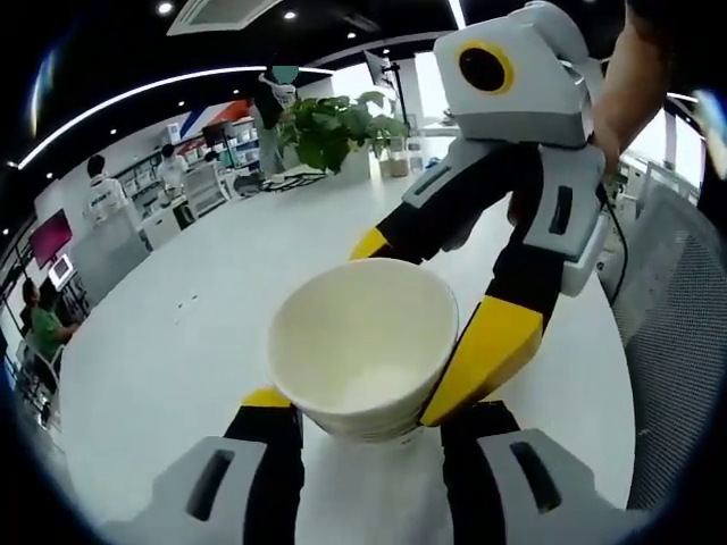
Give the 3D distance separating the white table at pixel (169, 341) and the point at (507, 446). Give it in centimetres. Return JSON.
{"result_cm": 39.4}
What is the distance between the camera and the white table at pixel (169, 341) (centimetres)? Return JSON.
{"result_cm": 25.1}
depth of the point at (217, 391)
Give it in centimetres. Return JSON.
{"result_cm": 18.7}
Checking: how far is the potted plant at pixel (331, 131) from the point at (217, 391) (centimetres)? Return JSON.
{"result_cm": 59.9}
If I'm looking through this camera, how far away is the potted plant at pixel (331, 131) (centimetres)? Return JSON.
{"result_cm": 53.7}
